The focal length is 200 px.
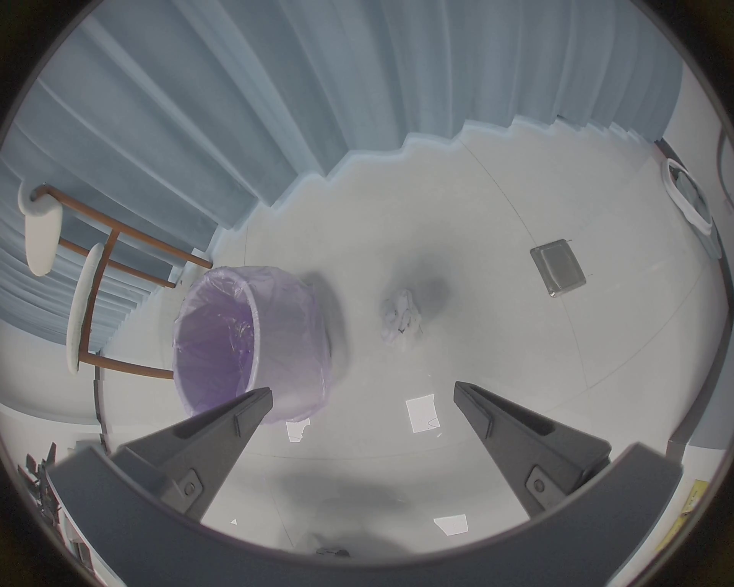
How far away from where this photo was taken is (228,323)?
1.094 ft

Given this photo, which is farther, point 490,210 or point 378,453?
point 490,210

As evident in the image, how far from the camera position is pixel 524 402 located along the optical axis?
0.29m

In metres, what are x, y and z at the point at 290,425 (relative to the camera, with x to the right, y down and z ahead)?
(-0.184, 0.318, 0.406)

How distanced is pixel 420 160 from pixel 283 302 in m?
0.54

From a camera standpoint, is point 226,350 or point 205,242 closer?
point 226,350

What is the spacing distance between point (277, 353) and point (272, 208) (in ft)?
1.95

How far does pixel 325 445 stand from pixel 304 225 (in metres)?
0.58

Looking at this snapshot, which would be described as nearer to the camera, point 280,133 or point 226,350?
point 226,350

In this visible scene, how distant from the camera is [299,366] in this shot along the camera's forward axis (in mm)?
257

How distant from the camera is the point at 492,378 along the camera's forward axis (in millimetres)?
321

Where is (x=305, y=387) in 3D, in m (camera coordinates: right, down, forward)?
(-0.088, 0.136, 0.265)

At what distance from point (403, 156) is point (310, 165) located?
288mm

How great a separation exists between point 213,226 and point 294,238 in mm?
433

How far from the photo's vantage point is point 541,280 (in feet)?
1.10

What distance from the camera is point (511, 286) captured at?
355mm

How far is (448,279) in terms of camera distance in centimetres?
39.8

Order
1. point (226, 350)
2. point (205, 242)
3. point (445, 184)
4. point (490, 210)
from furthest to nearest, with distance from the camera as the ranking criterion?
point (205, 242) → point (445, 184) → point (490, 210) → point (226, 350)

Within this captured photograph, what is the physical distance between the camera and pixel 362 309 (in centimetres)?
43.5

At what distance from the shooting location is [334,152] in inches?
20.51

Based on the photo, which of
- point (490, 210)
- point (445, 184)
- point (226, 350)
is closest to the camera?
point (226, 350)

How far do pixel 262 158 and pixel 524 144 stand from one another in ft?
2.66

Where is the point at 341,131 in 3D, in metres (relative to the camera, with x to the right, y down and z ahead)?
(-0.075, -0.489, 0.492)
